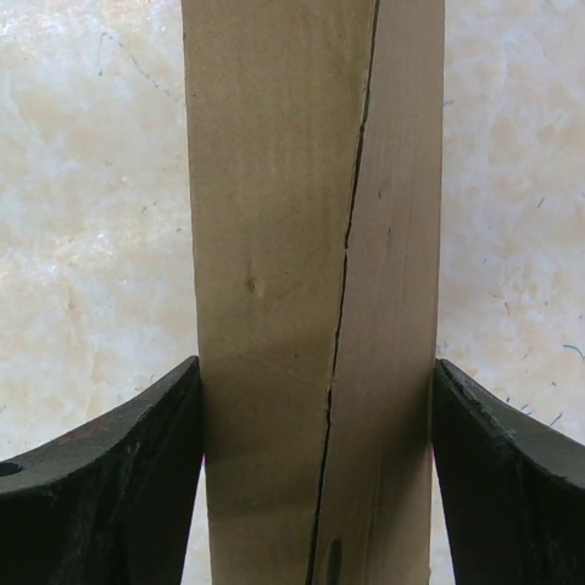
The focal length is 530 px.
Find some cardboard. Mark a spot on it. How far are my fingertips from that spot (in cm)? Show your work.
Where the fingertips would meet: at (322, 368), depth ≈ 14.9 cm
Cardboard: at (316, 73), depth ≈ 11.7 cm
Ahead = object depth − fingertip depth = 11.7 − 14.9 = -3.2 cm
Right of the fingertips ≈ -0.1 cm
Down from the fingertips ≈ -7.0 cm
Total distance = √(ahead² + right² + down²) = √((-3.2)² + (-0.1)² + (-7.0)²) = 7.7 cm
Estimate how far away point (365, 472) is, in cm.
12.4
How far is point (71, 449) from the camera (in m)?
0.084
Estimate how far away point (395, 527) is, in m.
0.132
